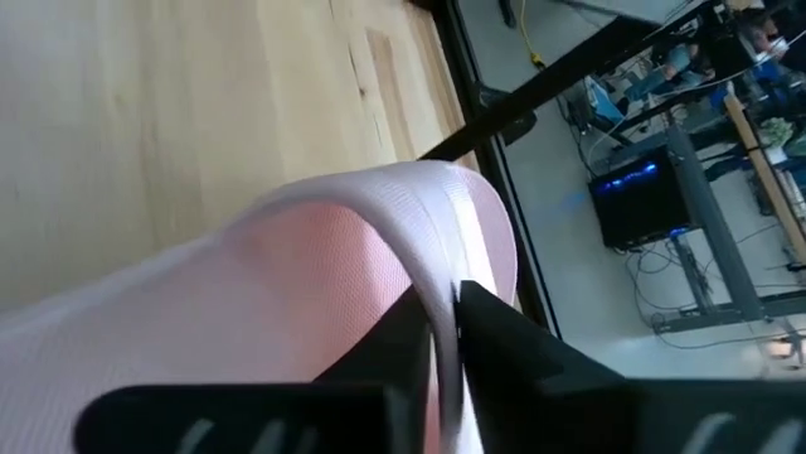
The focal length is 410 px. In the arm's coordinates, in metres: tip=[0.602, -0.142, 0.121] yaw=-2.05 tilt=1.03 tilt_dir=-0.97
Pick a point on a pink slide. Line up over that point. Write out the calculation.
Pink slide: at (253, 303)
Going straight down, the gripper lands at: (317, 347)
Error right in the picture ≈ -0.023 m
Error up in the picture ≈ 0.016 m
Picture right, in the arm's axes = (cos(yaw), sin(yaw)) = (cos(-2.05), sin(-2.05)) = (-0.461, -0.887)
Picture up, in the arm's axes = (-sin(yaw), cos(yaw)) = (0.887, -0.461)
Move = error right × picture right + error up × picture up = -0.023 × (-0.461, -0.887) + 0.016 × (0.887, -0.461) = (0.025, 0.013) m
Goal = tip + move = (0.602, -0.142) + (0.025, 0.013) = (0.627, -0.129) m
Distance to move = √(0.025² + 0.013²) = 0.028 m
Lined up before the move (within 0.02 m)? 0.028 ≥ 0.02, so no
